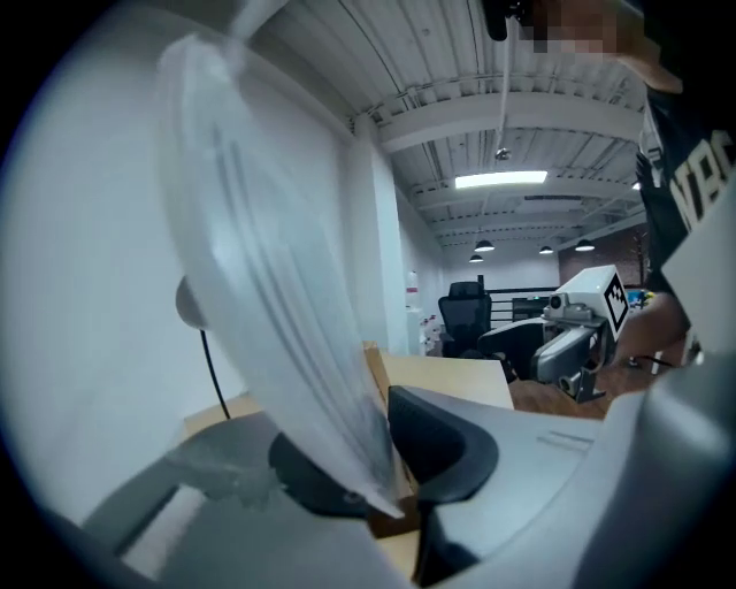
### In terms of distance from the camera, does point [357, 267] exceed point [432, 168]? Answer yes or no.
no

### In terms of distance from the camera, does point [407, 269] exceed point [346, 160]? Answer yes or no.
yes

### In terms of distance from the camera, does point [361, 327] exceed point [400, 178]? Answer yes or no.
no

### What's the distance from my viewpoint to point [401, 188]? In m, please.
2.42 meters

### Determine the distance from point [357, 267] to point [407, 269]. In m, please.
1.49 meters

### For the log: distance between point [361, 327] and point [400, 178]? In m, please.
2.40 meters

